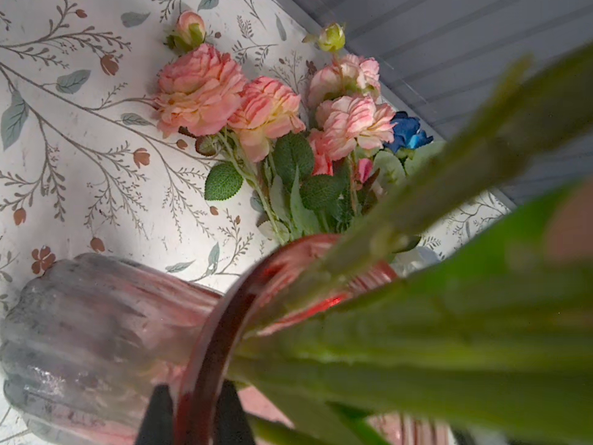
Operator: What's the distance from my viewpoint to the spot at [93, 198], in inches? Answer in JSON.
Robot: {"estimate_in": 10.9}
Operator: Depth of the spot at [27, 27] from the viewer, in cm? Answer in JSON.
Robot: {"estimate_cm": 24.7}
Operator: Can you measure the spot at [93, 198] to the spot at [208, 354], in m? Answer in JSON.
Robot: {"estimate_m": 0.231}
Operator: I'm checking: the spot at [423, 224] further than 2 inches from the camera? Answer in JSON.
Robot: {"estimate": true}
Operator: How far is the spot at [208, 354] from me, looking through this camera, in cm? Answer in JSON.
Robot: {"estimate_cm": 9.0}
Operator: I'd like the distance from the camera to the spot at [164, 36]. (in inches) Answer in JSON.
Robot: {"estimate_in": 13.2}
